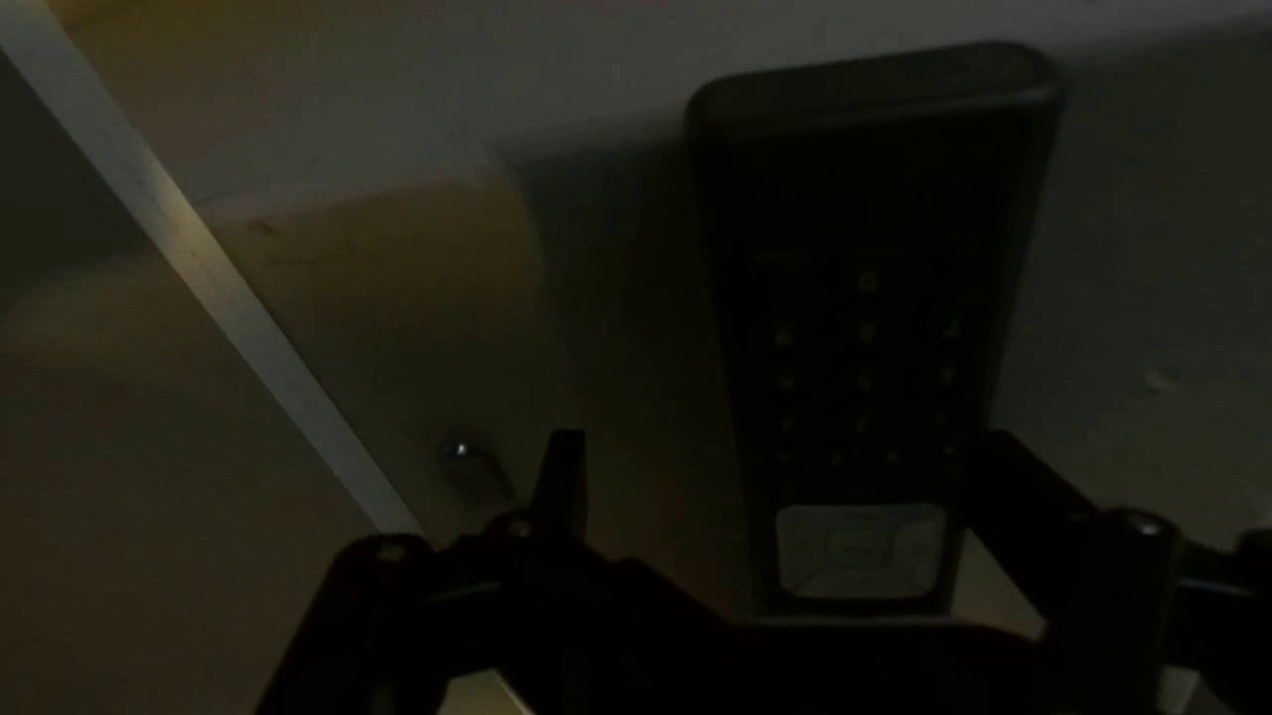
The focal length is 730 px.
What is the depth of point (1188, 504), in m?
0.169
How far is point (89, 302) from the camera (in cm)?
14.9
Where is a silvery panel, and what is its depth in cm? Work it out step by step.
Location: (860, 550)
Edge pixels: (777, 553), (943, 552)
Apparent span = √((943 − 777)² + (553 − 552)²) = 166 px
Actual span ≈ 3.5 cm
Depth = focal length × actual span ÷ apparent span = 730 × 3.5 ÷ 166 = 15.4 cm
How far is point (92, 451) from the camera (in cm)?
18.1
